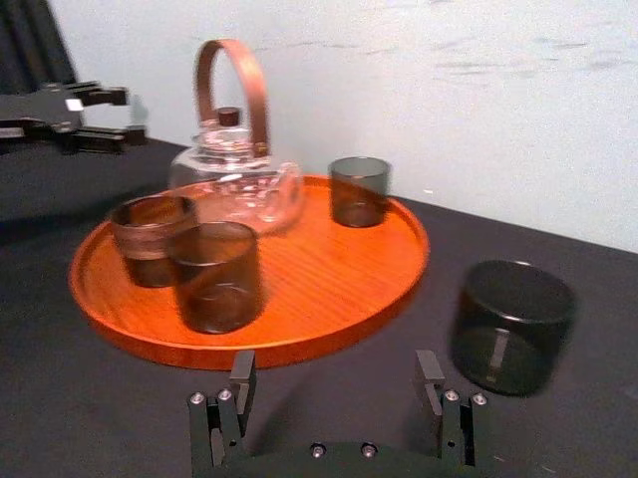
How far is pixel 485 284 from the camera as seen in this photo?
265mm

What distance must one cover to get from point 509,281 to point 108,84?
888 mm

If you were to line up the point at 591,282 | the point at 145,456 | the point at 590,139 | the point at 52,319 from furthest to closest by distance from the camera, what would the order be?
the point at 590,139 → the point at 591,282 → the point at 52,319 → the point at 145,456

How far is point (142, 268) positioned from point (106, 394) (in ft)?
0.36

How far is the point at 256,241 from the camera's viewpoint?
280mm

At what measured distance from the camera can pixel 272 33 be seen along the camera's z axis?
0.54 m

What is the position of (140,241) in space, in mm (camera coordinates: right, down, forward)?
(-141, -3, 305)

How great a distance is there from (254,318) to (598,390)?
22.7cm

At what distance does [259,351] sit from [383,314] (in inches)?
3.63

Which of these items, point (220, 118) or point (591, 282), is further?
point (220, 118)

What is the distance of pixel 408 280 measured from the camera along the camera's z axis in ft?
1.10

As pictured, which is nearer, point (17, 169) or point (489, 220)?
point (489, 220)

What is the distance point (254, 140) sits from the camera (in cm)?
36.3

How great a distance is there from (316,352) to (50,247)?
32.2cm

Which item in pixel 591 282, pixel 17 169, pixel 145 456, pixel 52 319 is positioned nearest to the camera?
pixel 145 456

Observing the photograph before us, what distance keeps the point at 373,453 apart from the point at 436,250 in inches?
11.34

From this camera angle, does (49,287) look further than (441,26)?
No

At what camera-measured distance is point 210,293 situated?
26.1 centimetres

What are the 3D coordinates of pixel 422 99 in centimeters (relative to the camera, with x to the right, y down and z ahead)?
(11.7, -17.0, 45.3)

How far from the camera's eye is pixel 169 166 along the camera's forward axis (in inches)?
24.90

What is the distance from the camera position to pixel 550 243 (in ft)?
1.29

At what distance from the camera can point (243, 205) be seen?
380mm

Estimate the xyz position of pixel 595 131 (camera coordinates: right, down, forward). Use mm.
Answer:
(260, -108, 369)
